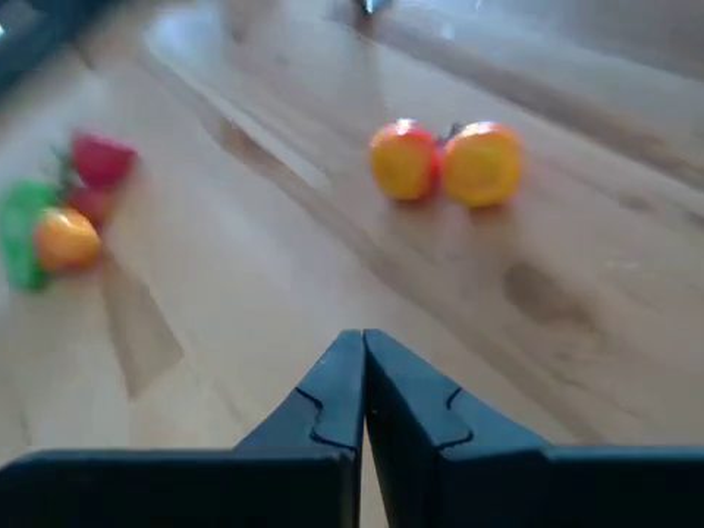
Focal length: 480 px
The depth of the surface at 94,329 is 22.7 cm.
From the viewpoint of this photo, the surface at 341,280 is 19.7 cm away.
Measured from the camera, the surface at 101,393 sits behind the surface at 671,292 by 5.0 cm.
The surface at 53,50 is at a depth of 39.8 cm.
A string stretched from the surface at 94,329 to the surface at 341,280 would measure 12.9 cm.
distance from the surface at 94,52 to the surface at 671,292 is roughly 42.2 cm
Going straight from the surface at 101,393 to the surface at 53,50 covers 34.5 cm.
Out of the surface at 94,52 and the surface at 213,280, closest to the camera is the surface at 213,280.
